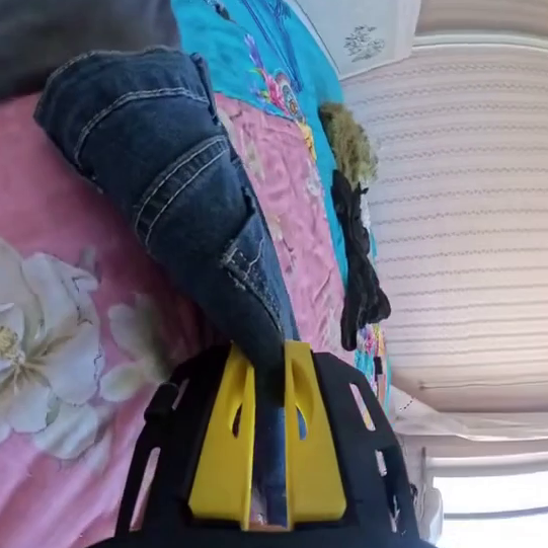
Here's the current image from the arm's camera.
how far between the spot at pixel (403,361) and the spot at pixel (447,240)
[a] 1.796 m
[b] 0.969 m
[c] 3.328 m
[b]
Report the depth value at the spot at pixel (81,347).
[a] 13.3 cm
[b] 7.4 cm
[a]
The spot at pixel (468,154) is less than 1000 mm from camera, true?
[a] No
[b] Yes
[a]
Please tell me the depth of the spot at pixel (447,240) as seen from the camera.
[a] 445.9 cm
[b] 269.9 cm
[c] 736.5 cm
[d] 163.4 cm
[d]
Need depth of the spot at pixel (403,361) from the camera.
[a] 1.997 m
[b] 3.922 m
[a]
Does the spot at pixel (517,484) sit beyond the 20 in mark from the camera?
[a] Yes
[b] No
[a]
